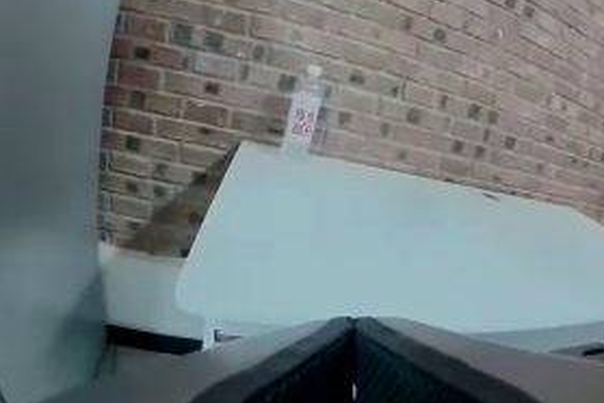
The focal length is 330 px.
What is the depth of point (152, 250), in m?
0.829
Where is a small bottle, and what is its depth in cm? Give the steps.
Pixel: (308, 94)
Edges: (294, 155), (314, 66)
Size in pixels = sqrt((314 - 294)^2 + (155 - 66)^2) = 91 px
Actual size: about 20.3 cm
Depth = focal length * actual size / size in pixels = 330 * 20.3 / 91 = 73.6 cm
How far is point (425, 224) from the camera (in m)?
0.603
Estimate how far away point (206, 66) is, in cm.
73.1
